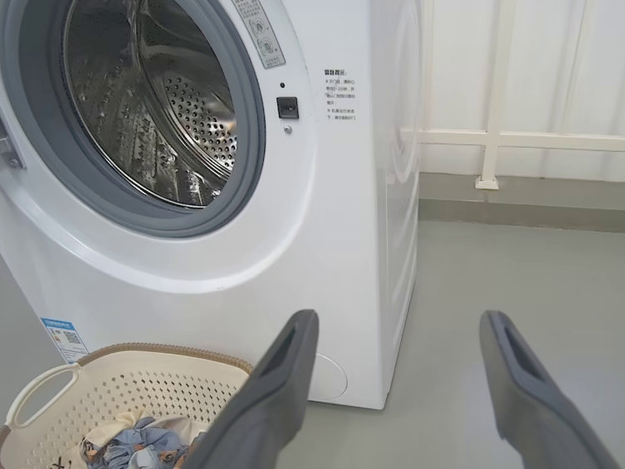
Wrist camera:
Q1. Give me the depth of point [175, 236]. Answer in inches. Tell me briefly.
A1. From the lens, point [175, 236] is about 22.5 in away.

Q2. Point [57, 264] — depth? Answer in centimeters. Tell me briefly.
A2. The range from the camera to point [57, 264] is 63.8 cm.

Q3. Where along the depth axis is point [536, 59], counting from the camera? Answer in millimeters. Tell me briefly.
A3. The z-distance from the camera to point [536, 59] is 1044 mm.

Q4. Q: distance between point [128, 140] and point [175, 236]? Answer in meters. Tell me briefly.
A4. As the crow flies, point [128, 140] to point [175, 236] is 0.218 m.

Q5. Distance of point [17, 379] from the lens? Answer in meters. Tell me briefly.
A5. Looking through the camera, point [17, 379] is about 0.793 m away.

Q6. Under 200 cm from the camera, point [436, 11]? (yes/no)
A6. Yes.

